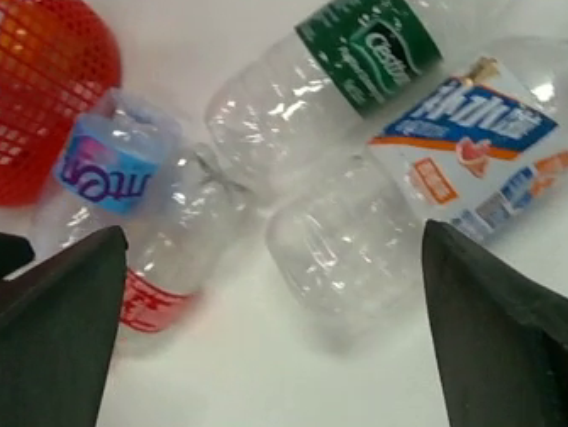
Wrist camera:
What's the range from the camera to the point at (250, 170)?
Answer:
Approx. 14.7 inches.
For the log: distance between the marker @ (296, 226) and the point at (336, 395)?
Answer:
No marker visible.
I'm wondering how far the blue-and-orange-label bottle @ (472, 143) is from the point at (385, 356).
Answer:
Approx. 4.8 inches.
